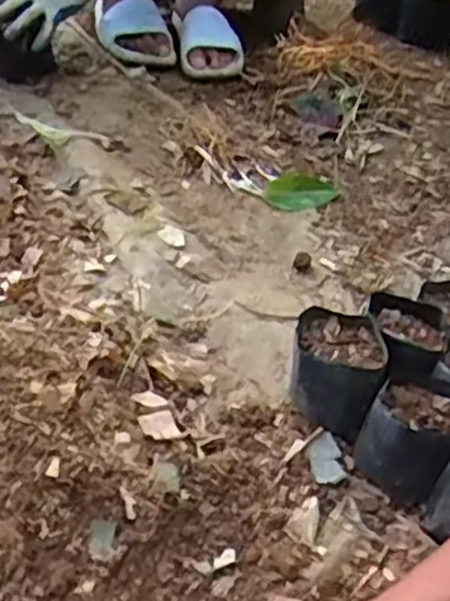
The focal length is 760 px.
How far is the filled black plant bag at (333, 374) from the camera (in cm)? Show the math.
Opposite edges: (341, 313), (341, 439)
Actual span ≈ 13.4 cm
Span in the image = 439 - 313 = 126 px
Depth = focal length × actual span / span in the image = 760 × 13.4 / 126 = 80.8 cm
